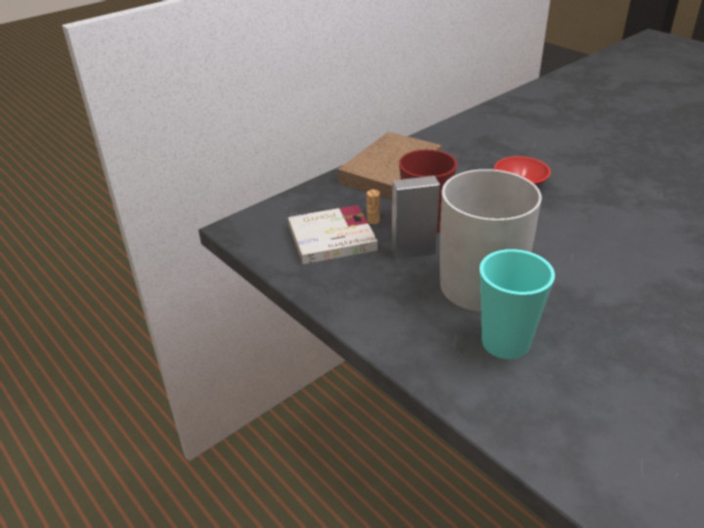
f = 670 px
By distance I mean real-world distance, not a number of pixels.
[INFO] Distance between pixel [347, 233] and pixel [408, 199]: 11.7 centimetres
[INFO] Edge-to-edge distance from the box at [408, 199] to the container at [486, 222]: 2.9 centimetres
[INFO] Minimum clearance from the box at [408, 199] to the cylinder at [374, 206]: 6.8 centimetres
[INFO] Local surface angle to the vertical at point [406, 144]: 90 deg
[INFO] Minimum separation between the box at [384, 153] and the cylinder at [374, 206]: 5.3 centimetres
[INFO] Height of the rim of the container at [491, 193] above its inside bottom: 13.0 centimetres
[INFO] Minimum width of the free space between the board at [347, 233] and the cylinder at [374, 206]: 0.7 centimetres
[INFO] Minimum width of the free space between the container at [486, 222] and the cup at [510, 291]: 1.1 centimetres
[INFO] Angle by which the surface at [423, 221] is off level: 90 deg
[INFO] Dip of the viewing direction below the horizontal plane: 37 deg
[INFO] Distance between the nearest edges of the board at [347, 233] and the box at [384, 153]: 5.8 centimetres
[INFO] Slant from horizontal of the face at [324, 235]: 0 deg
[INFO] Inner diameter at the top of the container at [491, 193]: 10.7 centimetres
